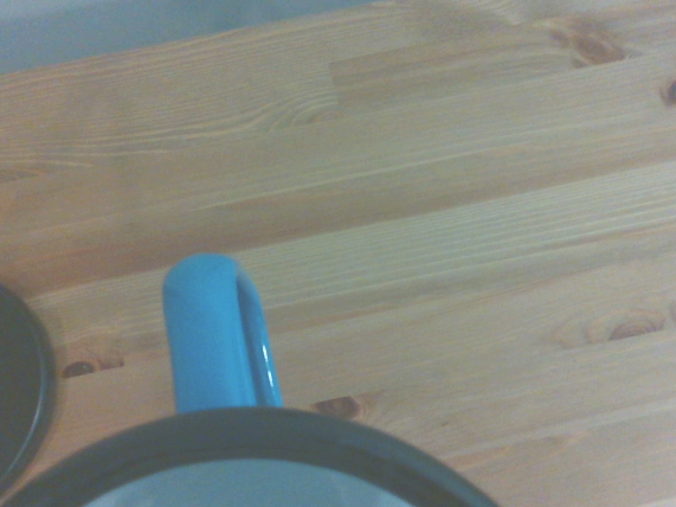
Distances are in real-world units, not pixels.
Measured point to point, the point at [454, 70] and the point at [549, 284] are 6 inches apart.
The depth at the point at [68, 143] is 19 inches.
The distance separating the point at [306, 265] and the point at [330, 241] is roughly 1 inch.
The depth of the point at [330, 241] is 18 inches.
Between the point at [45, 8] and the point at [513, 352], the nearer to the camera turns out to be the point at [513, 352].
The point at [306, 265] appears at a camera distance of 18 inches.
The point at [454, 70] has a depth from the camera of 20 inches.
